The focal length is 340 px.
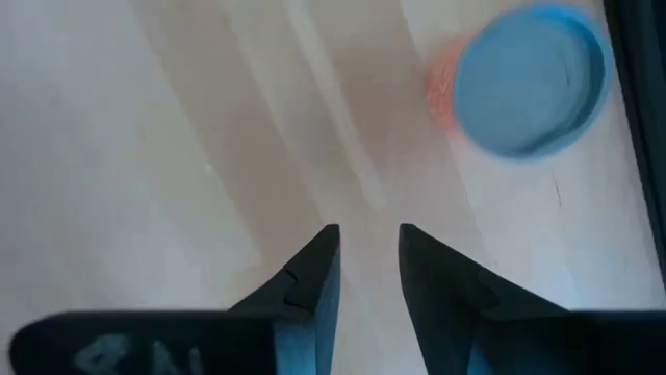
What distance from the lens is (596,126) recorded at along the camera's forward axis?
0.192 meters

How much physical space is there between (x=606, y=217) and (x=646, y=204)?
0.91 inches

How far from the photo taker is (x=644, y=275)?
0.705 feet

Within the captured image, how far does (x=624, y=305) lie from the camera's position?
222mm

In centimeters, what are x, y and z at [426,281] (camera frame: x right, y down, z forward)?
(2.2, 2.2, 7.8)

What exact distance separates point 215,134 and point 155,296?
131 mm

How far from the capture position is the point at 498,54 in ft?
0.447

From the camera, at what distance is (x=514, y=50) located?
135mm

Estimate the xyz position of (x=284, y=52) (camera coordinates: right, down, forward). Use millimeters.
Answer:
(-27, -76, 192)

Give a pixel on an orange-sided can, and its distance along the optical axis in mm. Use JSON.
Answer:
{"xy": [531, 80], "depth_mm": 139}

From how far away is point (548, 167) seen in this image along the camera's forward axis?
0.200 meters

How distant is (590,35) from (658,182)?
124 mm

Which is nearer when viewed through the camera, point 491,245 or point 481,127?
point 481,127

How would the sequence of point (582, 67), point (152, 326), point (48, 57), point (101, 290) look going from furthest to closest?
point (101, 290)
point (48, 57)
point (582, 67)
point (152, 326)

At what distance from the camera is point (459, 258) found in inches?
3.02

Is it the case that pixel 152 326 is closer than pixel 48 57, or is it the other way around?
pixel 152 326

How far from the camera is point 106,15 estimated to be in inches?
7.55

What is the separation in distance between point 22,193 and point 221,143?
0.482ft
